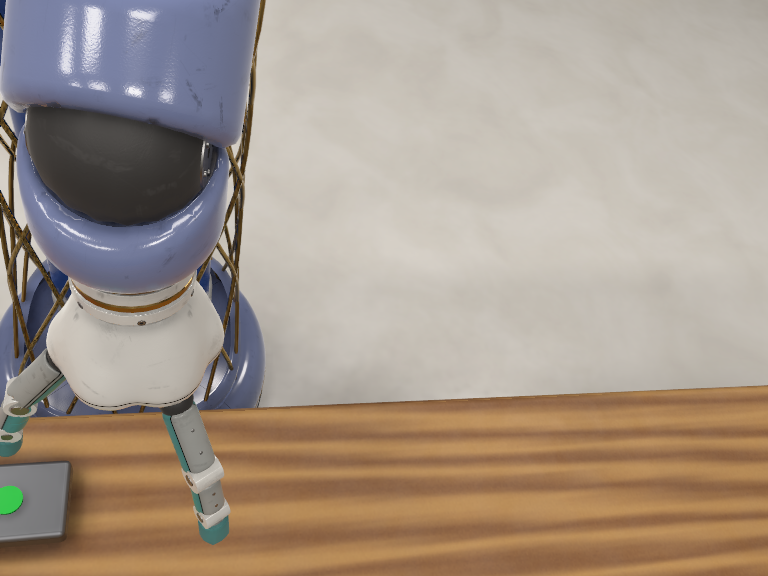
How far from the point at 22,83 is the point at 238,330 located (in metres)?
1.245

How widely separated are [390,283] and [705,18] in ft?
8.171

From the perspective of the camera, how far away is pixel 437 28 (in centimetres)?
275.9

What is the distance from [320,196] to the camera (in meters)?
2.094

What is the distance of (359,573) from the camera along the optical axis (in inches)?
29.43

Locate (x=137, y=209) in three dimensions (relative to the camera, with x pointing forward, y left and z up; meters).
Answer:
(0.267, 0.096, 0.031)

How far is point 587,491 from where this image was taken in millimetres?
872

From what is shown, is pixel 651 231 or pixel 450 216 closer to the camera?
pixel 450 216

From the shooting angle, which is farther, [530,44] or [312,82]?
[530,44]

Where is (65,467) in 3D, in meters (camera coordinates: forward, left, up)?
(0.710, 0.331, -0.187)

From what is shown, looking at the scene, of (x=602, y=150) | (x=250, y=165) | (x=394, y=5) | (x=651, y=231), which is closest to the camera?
(x=250, y=165)

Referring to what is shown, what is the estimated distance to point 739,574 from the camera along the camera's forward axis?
2.819ft

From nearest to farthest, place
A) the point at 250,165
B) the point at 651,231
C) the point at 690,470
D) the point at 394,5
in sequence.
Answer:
the point at 690,470 → the point at 250,165 → the point at 651,231 → the point at 394,5

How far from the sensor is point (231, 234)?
1.931 meters

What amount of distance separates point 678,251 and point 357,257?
1153 mm

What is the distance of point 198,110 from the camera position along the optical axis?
250 millimetres

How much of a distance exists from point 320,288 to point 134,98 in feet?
5.478

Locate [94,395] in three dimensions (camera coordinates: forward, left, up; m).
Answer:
(0.345, 0.146, -0.054)

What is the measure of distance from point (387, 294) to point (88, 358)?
63.64 inches

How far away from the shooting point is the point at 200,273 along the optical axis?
1251 millimetres

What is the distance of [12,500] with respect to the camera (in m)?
0.678

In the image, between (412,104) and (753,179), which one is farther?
(753,179)

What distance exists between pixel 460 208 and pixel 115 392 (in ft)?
6.339
